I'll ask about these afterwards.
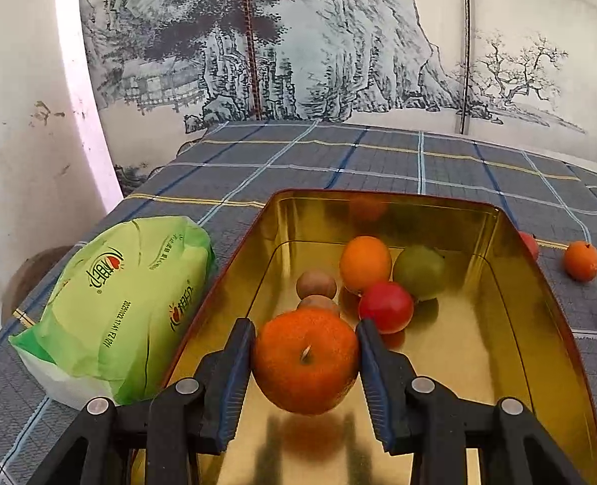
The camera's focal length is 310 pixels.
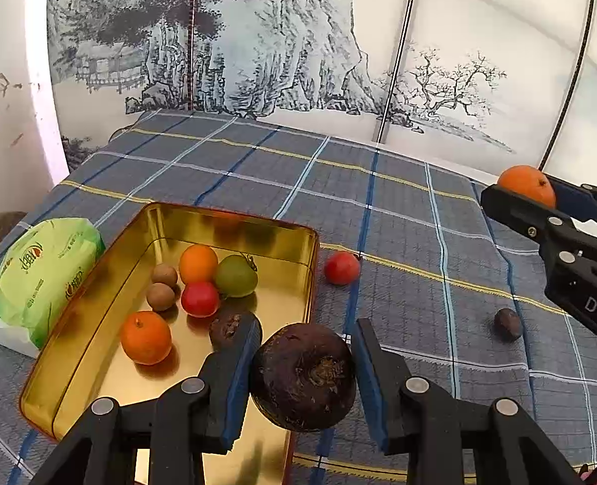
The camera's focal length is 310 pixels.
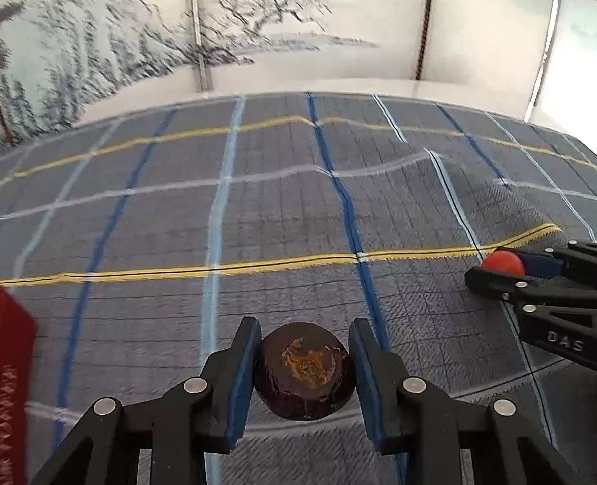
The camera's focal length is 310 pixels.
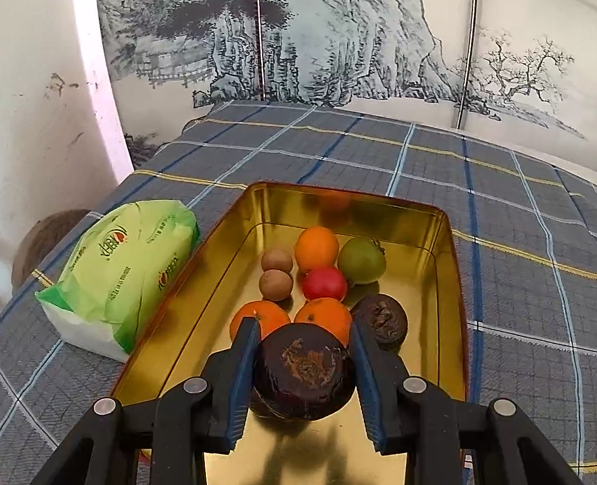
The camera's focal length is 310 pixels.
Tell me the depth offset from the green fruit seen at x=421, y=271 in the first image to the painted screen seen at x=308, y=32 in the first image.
Just about 386 mm.

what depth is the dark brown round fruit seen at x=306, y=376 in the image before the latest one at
The camera is 92 mm from the dark brown round fruit seen at x=306, y=376 in the image before the latest one.

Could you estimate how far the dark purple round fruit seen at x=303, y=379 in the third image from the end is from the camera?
91 mm from the camera.

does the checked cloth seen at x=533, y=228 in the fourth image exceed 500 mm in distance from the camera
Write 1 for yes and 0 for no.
0

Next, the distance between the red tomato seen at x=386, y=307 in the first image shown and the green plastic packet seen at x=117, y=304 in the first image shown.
Close to 143 mm.

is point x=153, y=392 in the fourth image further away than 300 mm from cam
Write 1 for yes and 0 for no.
0

